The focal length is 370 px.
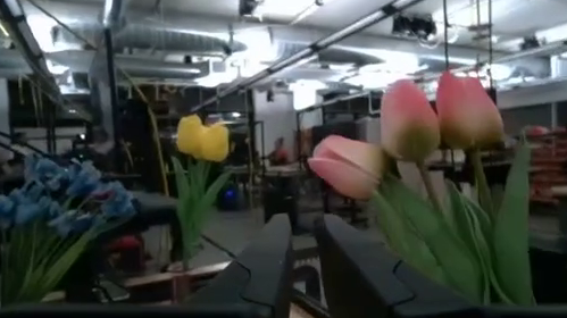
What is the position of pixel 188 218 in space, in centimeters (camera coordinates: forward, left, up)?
(46.4, 12.2, -7.6)

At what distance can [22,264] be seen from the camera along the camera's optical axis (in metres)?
0.368

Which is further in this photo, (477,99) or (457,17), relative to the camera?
(457,17)

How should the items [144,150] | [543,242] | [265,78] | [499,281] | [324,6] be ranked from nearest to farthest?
[499,281]
[144,150]
[543,242]
[324,6]
[265,78]

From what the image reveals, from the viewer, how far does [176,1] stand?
420.9cm

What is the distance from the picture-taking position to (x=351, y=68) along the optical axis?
5.485 m

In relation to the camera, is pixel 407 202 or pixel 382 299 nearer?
pixel 382 299

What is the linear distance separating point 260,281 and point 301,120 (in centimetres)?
556.0

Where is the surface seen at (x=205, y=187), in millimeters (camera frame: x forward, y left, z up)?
(476, 102, -38)

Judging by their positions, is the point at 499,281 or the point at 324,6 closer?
the point at 499,281

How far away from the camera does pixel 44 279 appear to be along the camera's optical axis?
0.382 metres

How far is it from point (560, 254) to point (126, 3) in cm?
422.8

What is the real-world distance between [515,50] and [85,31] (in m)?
5.359

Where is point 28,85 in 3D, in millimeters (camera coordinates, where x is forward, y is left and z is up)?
(5012, 3550, 1021)

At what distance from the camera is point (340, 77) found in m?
5.506

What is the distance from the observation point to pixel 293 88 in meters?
5.526

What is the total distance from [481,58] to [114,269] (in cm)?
566.4

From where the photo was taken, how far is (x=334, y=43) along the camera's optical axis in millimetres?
5003

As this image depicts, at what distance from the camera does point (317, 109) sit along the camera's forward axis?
18.405 feet

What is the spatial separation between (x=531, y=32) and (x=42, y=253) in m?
5.982

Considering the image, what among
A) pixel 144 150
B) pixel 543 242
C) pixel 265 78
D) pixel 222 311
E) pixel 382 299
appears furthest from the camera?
pixel 265 78

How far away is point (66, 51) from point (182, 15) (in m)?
1.475

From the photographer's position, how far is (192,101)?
551.2 centimetres
